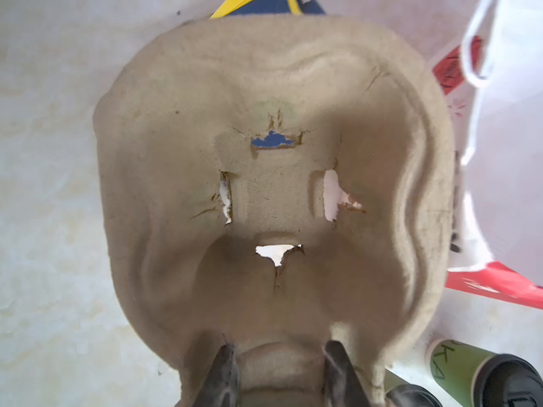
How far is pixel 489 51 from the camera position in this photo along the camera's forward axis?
17.9cm

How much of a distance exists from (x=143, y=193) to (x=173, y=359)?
2.11 inches

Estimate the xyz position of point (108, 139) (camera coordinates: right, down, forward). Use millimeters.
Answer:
(-47, -18, 82)

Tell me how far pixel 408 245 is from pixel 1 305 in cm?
47.3

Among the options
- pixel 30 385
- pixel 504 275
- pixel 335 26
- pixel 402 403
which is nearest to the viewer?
pixel 335 26

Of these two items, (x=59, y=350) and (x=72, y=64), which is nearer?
(x=59, y=350)

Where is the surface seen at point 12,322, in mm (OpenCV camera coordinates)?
(-322, 138, 349)

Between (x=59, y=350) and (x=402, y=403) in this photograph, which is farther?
(x=59, y=350)

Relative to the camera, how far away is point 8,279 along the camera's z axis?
35.3cm

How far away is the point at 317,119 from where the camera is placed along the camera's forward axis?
0.358ft

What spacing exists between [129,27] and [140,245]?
0.443 m

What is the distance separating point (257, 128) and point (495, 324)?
1.748ft

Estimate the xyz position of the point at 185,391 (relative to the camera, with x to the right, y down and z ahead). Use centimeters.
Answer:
(-2.8, 5.7, 9.0)

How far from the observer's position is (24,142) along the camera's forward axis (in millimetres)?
374

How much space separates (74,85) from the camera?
391 mm

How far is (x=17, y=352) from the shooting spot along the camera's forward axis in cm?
34.6

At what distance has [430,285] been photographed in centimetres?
8.7

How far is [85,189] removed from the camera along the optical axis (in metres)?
0.377

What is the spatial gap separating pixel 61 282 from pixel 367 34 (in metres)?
0.435

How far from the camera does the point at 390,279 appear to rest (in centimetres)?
9.6

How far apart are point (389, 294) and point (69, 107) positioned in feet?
1.507

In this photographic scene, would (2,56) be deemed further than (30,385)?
Yes

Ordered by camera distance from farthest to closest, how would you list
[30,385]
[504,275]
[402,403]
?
[30,385], [402,403], [504,275]
